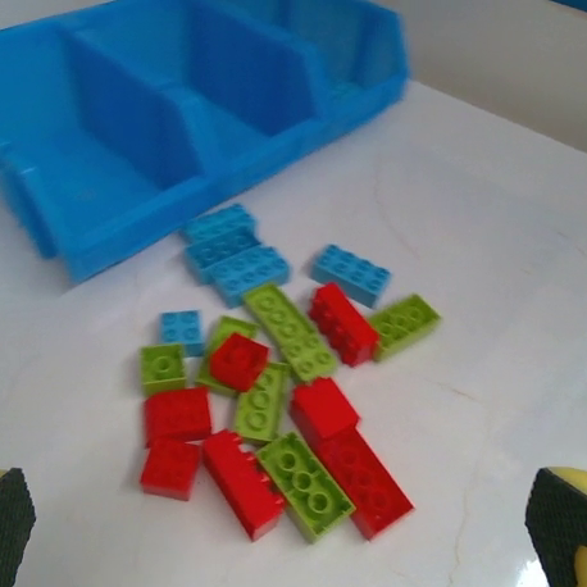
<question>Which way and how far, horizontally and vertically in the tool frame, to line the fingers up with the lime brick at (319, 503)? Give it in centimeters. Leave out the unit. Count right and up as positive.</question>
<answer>(3.0, -17.7)</answer>
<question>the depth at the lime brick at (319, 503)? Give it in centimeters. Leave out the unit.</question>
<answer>31.7</answer>
